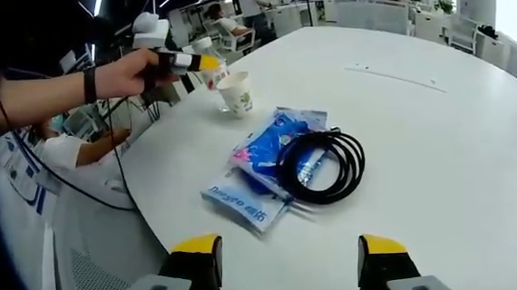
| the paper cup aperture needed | 53 mm |
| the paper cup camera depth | 330 mm |
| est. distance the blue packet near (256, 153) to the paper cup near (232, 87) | 141 mm |
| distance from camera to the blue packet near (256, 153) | 281 mm |
